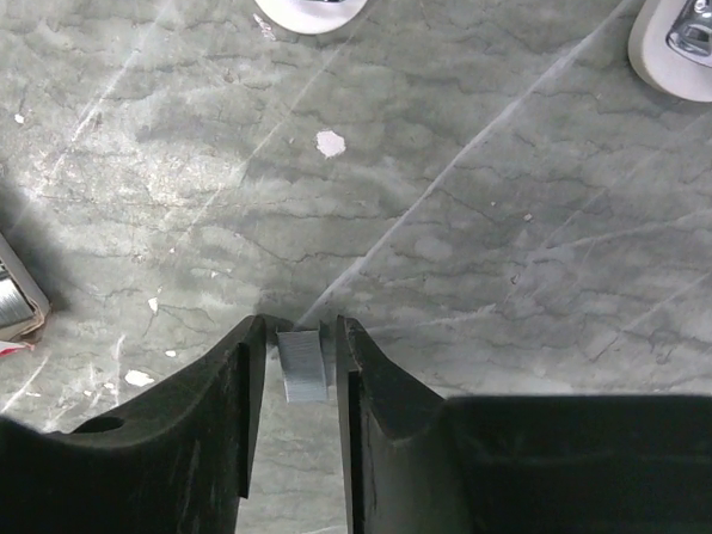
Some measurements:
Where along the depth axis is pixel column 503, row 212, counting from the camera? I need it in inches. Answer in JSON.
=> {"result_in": 5.4}
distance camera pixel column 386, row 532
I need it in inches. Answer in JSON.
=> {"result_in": 2.5}
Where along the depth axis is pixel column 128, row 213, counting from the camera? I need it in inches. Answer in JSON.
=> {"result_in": 5.2}
